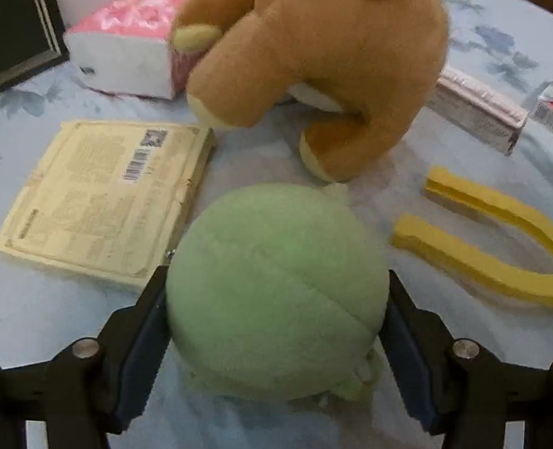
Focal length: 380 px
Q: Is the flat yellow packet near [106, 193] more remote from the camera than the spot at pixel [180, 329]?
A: Yes.
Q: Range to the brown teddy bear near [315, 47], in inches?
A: 4.7 in.
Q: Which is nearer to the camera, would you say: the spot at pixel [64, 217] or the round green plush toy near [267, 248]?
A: The round green plush toy near [267, 248].
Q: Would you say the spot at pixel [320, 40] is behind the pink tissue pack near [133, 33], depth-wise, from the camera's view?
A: No.
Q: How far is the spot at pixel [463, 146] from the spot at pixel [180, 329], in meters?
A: 0.199 m.
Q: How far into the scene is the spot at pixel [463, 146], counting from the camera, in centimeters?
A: 21.3 cm.
